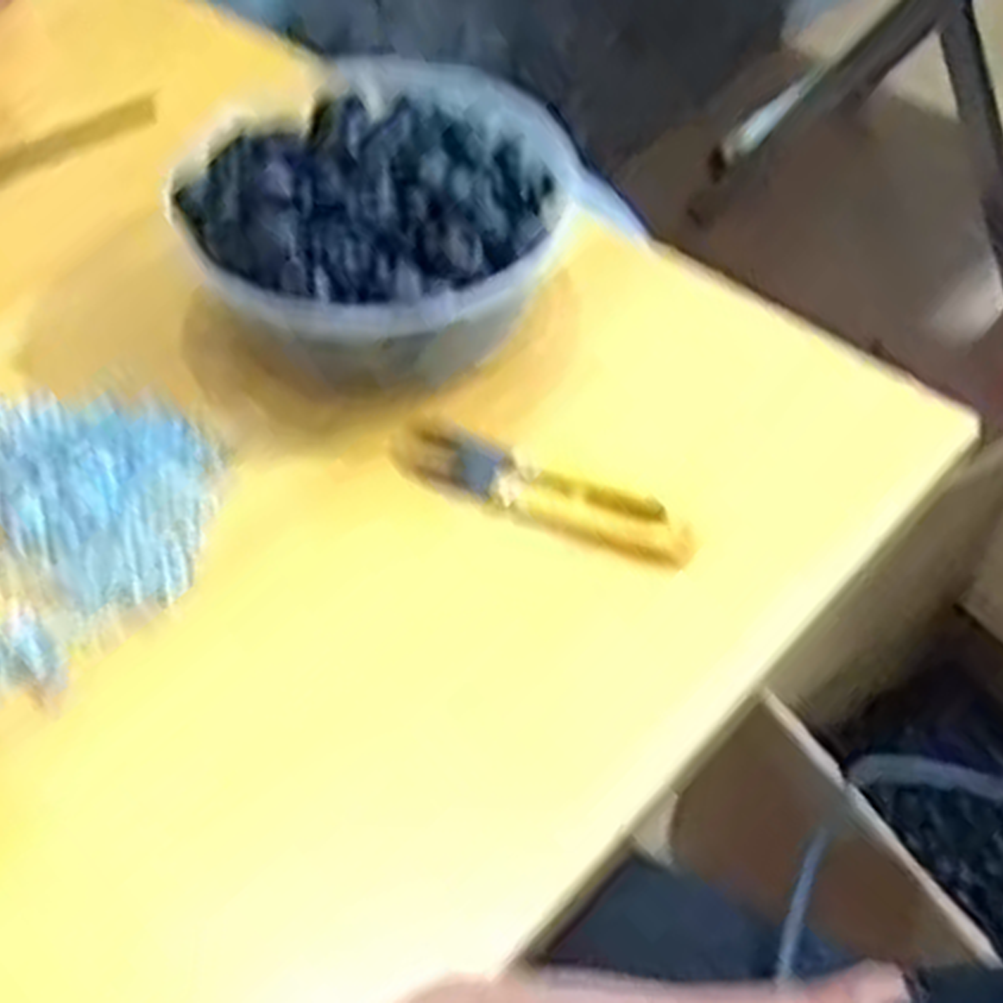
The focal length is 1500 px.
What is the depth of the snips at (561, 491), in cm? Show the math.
Endpoints: (395, 439), (695, 547)
Physical span ≈ 10.8 cm
Span in pixels = √((695 - 395)² + (547 - 439)²) = 319 px
Distance = focal length × physical span / span in pixels = 1500 × 10.8 / 319 = 50.8 cm
